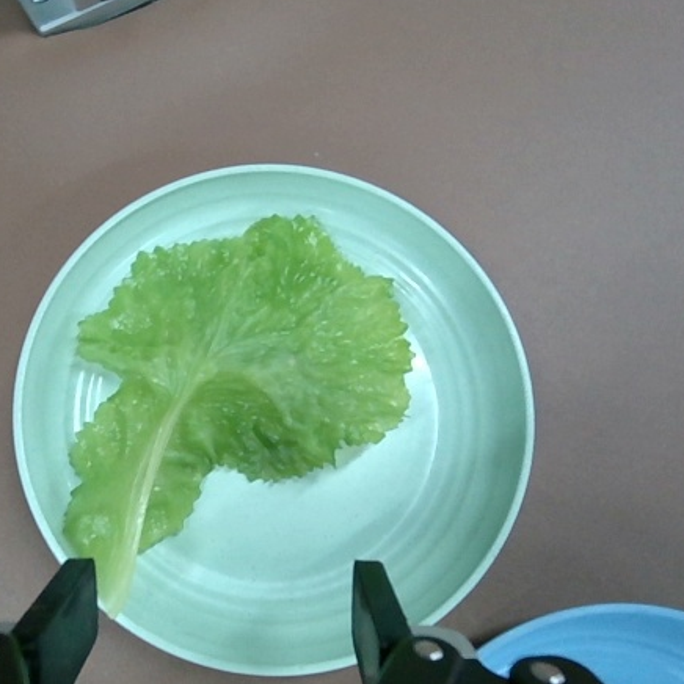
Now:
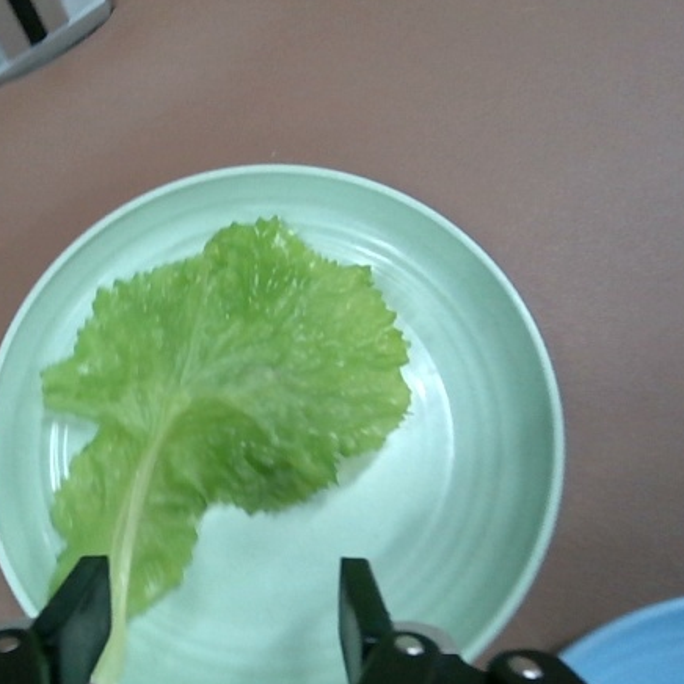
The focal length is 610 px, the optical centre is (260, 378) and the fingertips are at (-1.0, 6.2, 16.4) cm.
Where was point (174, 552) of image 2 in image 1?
[178, 503]
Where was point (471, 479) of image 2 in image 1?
[446, 480]
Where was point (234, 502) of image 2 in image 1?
[237, 468]
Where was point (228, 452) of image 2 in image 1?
[238, 422]
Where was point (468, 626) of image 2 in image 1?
[424, 604]
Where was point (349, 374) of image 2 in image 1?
[358, 372]
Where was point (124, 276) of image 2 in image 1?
[164, 245]
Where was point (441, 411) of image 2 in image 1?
[430, 417]
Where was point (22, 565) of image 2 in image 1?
[42, 492]
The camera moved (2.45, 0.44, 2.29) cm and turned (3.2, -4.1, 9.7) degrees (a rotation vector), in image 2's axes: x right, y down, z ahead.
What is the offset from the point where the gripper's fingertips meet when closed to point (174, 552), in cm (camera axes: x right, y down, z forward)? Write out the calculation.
In image 1: (178, 503)
Lens distortion: small
Without the rotation = (178, 503) rotated by (-3.2, 4.1, -9.7) degrees = (246, 546)
Disparity in x = 246 - 174 = 72 px
Pixels from centre = 246 - 260 = -14 px
Depth = (focal length * move right - pixels from centre * move ahead) / disparity = (610 * 2.45 - (-14) * 2.29) / 72 = (1494.5 - (-32.06)) / 72 = 1526.56 / 72 = 21.2 cm
Right of the camera = (x - centre x) * depth / focal length = (174 - 260) * 21.2 / 610 = -3.0 cm
Down from the camera = (y - centre y) * depth / focal length = (552 - 378) * 21.2 / 610 = 6.0 cm
From the fingertips = (right, down, depth) - fingertips = (-3.0, 6.0, 21.2) - (-1.0, 6.2, 16.4) = (-2.0, -0.2, 4.8) cm
Between the fingers? no
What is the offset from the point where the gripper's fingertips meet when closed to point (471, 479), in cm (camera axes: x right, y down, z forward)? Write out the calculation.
In image 1: (446, 480)
Lens distortion: small
Without the rotation = (446, 480) rotated by (-3.2, 4.1, -9.7) degrees = (515, 480)
Disparity in x = 515 - 471 = 44 px
Pixels from centre = 515 - 260 = 255 px
Depth = (focal length * move right - pixels from centre * move ahead) / disparity = (610 * 2.45 - 255 * 2.29) / 44 = (1494.5 - 583.95) / 44 = 910.55 / 44 = 20.7 cm
Right of the camera = (x - centre x) * depth / focal length = (471 - 260) * 20.7 / 610 = 7.2 cm
Down from the camera = (y - centre y) * depth / focal length = (479 - 378) * 20.7 / 610 = 3.4 cm
From the fingertips = (right, down, depth) - fingertips = (7.2, 3.4, 20.7) - (-1.0, 6.2, 16.4) = (8.2, -2.8, 4.3) cm
Between the fingers? no
